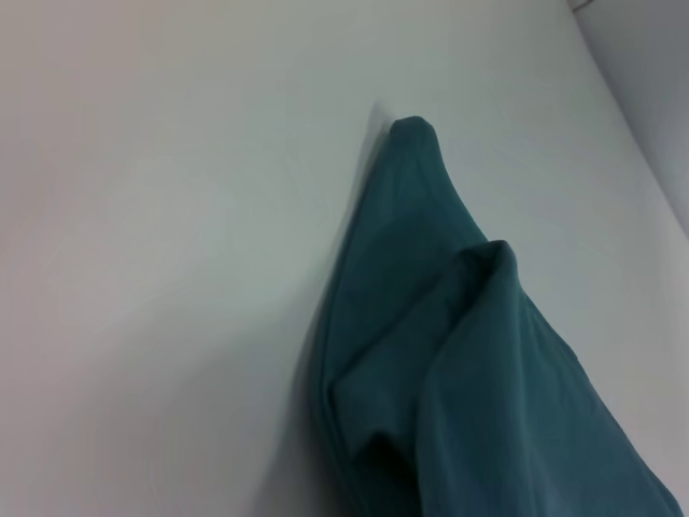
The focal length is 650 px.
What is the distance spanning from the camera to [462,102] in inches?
16.49

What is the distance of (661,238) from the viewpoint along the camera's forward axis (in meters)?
0.802

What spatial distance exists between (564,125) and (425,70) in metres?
0.277

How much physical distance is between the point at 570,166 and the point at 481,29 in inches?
5.84

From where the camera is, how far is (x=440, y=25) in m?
0.441

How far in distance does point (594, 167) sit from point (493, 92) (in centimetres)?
22.2

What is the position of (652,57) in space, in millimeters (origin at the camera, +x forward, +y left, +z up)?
(847, -403, 263)

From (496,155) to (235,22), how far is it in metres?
0.235

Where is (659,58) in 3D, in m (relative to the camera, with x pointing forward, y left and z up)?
(0.845, -0.411, 0.261)

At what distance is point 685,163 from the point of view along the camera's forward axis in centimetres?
91.2

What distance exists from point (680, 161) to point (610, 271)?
453 millimetres

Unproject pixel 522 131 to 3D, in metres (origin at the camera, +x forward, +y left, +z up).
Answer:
(0.503, -0.141, 0.100)

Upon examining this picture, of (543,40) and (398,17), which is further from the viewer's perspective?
(543,40)

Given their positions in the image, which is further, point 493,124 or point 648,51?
point 648,51

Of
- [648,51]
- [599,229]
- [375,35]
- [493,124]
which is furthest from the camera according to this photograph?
[648,51]

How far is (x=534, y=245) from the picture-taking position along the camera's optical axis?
436 millimetres

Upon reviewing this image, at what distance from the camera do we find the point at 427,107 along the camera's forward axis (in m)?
0.381

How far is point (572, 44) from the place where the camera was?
799mm

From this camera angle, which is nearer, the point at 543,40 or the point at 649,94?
the point at 543,40

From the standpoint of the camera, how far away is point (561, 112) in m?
0.625

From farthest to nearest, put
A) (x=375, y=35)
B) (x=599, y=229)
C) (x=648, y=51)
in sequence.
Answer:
(x=648, y=51) > (x=599, y=229) > (x=375, y=35)

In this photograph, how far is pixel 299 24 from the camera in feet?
0.954

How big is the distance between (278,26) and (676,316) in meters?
0.601
